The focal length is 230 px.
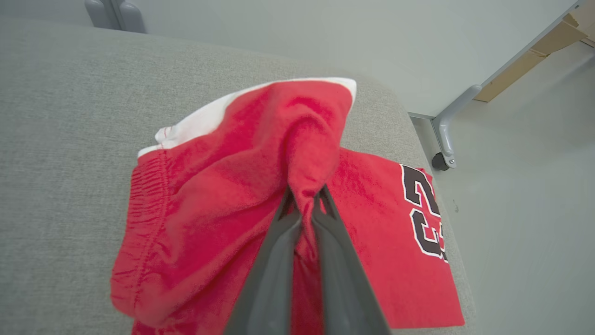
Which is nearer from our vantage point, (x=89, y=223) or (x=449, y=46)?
(x=89, y=223)

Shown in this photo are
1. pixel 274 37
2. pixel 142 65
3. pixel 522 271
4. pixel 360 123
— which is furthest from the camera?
pixel 522 271

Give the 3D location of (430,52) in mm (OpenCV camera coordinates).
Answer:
(355, -307, 608)

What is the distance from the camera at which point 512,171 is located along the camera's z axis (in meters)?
0.890

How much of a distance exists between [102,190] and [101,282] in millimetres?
67

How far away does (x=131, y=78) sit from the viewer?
0.756 ft

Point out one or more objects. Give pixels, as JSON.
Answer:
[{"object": "garment", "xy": [209, 195]}, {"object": "folded red jersey", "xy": [390, 241]}, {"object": "caster", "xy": [439, 162]}]

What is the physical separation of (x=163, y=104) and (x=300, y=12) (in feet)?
1.367

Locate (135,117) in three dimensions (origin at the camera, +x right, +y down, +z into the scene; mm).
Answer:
(-151, -47, 210)

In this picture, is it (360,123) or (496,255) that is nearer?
(360,123)

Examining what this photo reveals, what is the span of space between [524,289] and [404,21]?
822mm

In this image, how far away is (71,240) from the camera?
0.503 feet

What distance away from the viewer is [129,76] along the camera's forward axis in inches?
9.12

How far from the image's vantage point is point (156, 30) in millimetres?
513

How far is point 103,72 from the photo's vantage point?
225 mm

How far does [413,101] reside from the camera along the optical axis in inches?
30.32

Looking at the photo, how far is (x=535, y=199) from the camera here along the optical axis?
0.833 metres

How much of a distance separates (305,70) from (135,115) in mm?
220
